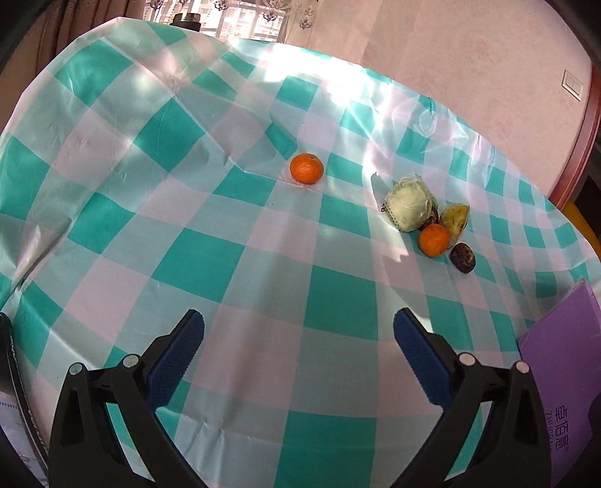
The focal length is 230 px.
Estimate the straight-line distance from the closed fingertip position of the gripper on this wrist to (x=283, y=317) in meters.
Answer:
0.024

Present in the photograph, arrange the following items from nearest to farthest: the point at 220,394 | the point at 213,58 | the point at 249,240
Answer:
the point at 220,394 < the point at 249,240 < the point at 213,58

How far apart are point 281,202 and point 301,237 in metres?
0.054

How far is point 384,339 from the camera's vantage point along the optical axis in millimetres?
152

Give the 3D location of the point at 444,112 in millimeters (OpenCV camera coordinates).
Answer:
(269, -250, 313)

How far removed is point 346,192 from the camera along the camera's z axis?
11.31 inches

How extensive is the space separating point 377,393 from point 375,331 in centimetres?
4.7

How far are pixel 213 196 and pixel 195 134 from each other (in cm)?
6.8

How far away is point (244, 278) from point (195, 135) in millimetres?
153

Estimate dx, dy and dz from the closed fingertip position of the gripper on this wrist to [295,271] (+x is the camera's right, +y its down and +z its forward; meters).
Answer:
(-0.003, -0.016, 0.048)

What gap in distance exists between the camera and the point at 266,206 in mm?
226

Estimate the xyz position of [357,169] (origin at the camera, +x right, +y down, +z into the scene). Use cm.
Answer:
(9.0, -12.0, 33.9)

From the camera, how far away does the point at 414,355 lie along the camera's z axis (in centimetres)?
8.3

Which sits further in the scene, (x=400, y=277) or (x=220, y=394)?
(x=400, y=277)

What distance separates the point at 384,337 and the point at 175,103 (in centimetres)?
26.7

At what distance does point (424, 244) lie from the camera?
0.230 meters

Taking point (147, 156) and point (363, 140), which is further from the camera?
point (363, 140)

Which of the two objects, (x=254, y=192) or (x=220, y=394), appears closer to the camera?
(x=220, y=394)

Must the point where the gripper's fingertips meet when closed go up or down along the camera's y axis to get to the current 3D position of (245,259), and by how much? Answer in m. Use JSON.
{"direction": "up", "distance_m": 0.025}

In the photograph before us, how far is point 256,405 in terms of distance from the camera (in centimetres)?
10.4

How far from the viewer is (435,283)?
0.210 m

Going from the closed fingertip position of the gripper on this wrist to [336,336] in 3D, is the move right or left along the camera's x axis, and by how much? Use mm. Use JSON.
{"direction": "right", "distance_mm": 25}

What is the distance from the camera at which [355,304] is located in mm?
170

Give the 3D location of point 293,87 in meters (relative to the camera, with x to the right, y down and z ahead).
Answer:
(-0.009, -0.262, 0.315)

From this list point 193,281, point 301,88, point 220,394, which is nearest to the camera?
point 220,394

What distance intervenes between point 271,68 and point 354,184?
0.245 m

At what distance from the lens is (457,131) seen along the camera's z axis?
324 millimetres
